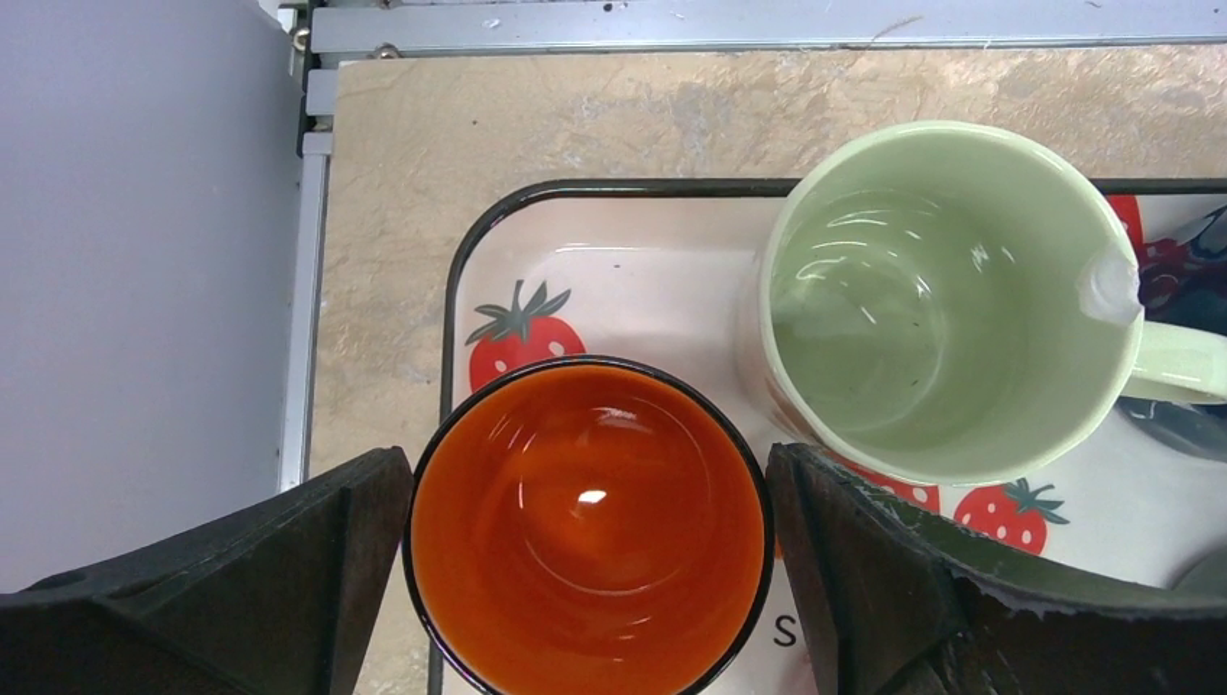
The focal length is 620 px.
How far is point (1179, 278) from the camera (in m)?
0.185
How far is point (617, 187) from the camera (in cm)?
23.1
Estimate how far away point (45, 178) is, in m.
0.181
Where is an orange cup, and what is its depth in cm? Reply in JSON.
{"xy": [589, 539], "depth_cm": 17.6}
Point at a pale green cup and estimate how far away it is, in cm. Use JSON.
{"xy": [948, 340], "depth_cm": 21.7}
